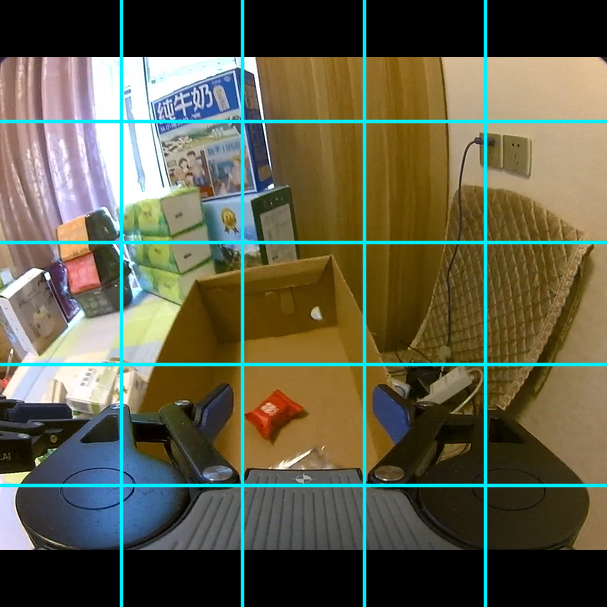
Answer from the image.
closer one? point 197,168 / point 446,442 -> Point 446,442
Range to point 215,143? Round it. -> About 20 inches
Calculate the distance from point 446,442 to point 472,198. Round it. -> About 27 inches
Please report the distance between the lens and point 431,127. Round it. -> About 25 inches
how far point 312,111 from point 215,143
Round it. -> About 10 inches
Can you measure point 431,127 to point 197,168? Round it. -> About 24 inches
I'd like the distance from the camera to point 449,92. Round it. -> About 23 inches
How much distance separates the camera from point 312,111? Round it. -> About 23 inches
